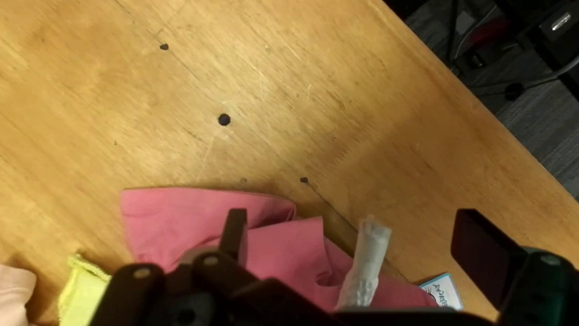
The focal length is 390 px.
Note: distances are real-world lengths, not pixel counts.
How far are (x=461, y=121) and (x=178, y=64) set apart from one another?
0.740 feet

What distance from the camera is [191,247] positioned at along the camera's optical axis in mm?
276

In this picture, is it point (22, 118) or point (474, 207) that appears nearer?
point (22, 118)

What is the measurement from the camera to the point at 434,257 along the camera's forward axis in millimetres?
315

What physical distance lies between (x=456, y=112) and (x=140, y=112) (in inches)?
9.71

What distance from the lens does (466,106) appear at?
0.311 metres

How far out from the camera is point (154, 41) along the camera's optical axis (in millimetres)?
291

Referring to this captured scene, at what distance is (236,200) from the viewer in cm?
27.3

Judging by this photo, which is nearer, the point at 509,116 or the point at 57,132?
the point at 57,132

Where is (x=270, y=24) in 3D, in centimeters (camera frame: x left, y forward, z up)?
(1.5, 29.7, 10.6)

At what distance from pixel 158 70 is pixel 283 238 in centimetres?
15.7

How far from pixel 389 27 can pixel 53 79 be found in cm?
25.9

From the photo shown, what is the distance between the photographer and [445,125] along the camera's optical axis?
311 mm

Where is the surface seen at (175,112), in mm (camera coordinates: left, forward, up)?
(88, 295, 39)

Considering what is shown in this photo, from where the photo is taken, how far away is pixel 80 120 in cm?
28.9

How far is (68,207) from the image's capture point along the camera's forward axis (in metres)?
0.290

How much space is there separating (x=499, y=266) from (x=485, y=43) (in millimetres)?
350

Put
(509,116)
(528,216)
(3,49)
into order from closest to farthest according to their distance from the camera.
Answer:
(3,49) → (528,216) → (509,116)

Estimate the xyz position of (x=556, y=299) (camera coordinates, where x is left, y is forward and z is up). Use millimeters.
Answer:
(-62, 91, -32)

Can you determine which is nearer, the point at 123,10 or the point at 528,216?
the point at 123,10

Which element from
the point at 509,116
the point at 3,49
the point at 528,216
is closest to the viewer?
the point at 3,49

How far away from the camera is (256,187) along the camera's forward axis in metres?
0.302

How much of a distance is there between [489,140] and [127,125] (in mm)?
285
